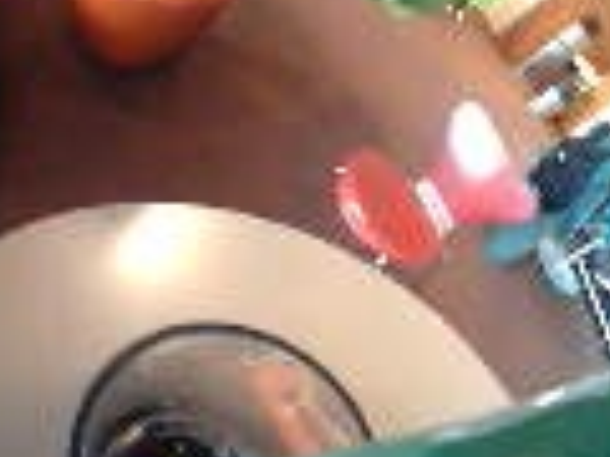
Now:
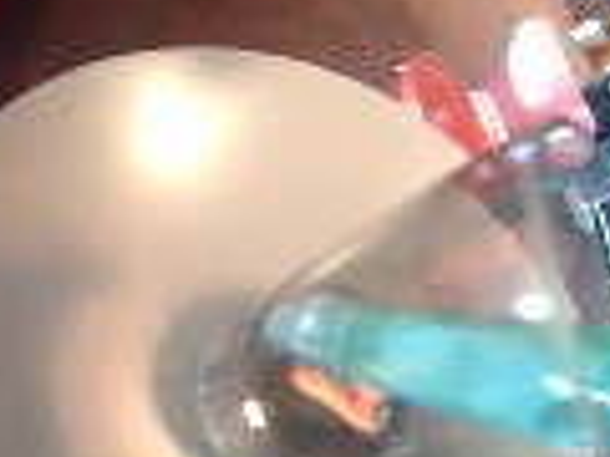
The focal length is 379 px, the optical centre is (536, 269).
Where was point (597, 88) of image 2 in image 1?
[548, 159]
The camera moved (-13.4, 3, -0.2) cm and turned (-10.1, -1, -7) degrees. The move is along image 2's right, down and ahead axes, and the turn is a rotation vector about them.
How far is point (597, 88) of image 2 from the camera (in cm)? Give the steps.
In image 1: (548, 159)
Lens distortion: too large to triangulate
Depth by eye ≈ 223.5 cm
